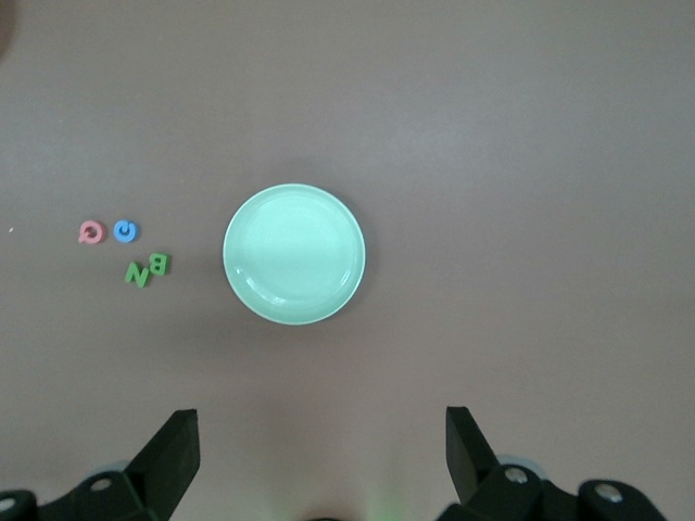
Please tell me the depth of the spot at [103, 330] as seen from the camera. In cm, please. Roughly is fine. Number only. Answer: 63
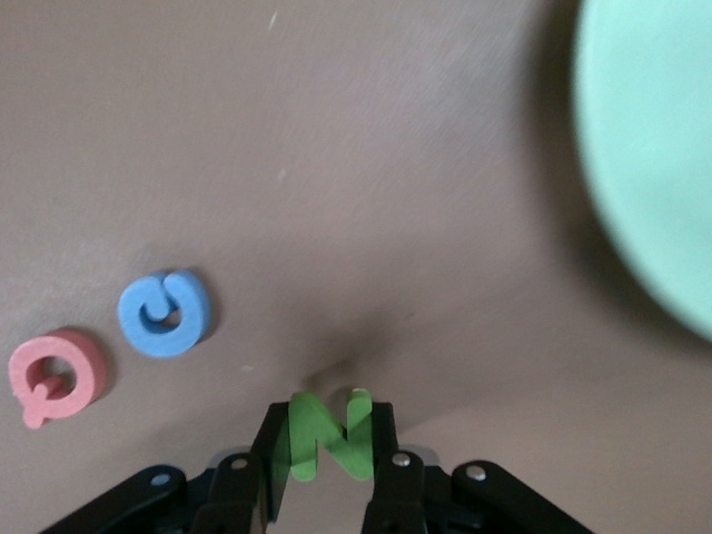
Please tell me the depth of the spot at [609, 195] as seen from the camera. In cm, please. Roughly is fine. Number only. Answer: 13
